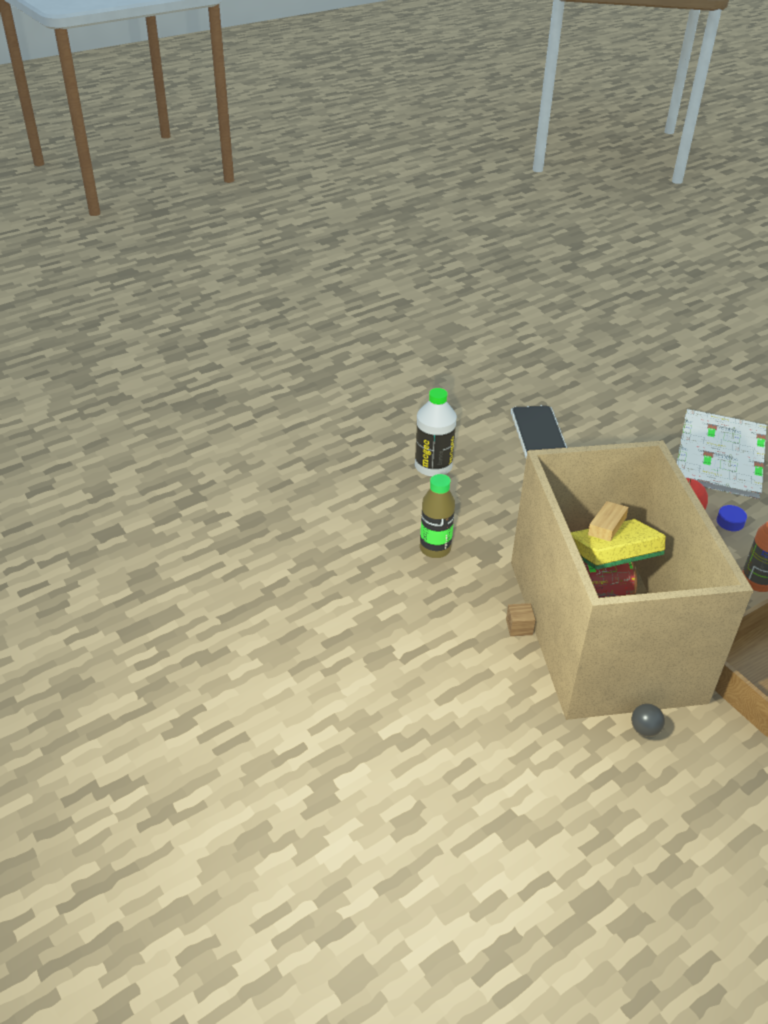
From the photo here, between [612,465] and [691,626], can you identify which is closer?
[691,626]

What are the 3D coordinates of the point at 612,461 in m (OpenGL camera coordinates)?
(0.327, 0.072, -1.380)

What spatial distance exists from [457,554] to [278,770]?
0.468 m

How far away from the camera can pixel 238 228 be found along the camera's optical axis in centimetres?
237.3

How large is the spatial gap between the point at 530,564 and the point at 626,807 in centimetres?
36.4

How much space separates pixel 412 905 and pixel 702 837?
1.180 ft

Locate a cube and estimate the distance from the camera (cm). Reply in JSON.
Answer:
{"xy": [520, 619], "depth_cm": 136.9}

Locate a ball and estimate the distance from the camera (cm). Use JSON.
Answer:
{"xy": [648, 720], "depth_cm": 123.6}

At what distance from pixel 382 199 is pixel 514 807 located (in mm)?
1789

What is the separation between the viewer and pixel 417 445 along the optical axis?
1642mm

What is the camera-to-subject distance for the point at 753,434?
5.738ft

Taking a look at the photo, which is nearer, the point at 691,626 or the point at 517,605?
the point at 691,626

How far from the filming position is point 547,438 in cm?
173.5

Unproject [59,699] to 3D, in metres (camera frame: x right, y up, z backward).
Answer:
(-0.433, -0.250, -1.290)

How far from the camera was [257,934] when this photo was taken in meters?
1.056

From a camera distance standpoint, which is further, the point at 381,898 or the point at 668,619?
the point at 668,619

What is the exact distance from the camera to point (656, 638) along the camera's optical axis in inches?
47.01

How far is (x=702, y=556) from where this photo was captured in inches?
49.74

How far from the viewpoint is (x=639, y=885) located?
3.634ft
